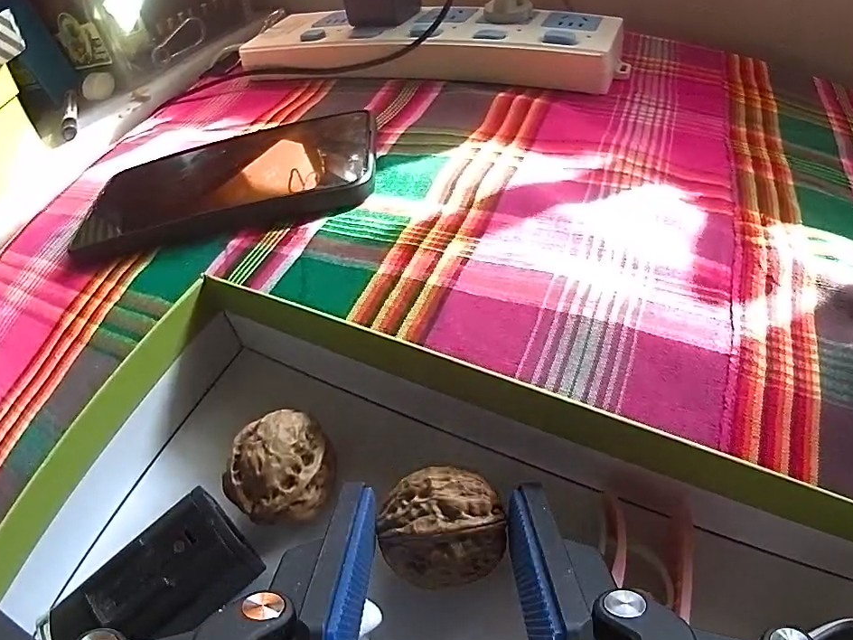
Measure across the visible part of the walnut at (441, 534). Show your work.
Real size ≈ 2.7 cm
Edge pixels: (441, 466), (441, 588)
Size in the image = 588 − 466 = 122 px
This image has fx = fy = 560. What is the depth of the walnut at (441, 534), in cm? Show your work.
Depth = focal length × real size / size in the image = 560 × 2.7 / 122 = 12.4 cm
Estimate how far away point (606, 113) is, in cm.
25.8
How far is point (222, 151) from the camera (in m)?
0.260
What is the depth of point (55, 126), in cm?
37.9
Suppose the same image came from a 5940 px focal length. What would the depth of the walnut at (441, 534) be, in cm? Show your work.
Depth = focal length × real size / size in the image = 5940 × 2.7 / 122 = 131.5 cm
